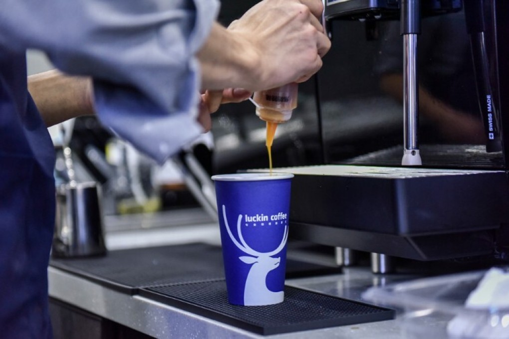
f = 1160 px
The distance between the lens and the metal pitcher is 1746 millimetres.
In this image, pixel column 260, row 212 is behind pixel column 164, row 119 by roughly 173 millimetres.
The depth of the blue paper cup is 1182 millimetres.
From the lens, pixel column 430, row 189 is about 1185 millimetres away.
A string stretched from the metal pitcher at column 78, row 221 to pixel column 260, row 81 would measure 717 millimetres.
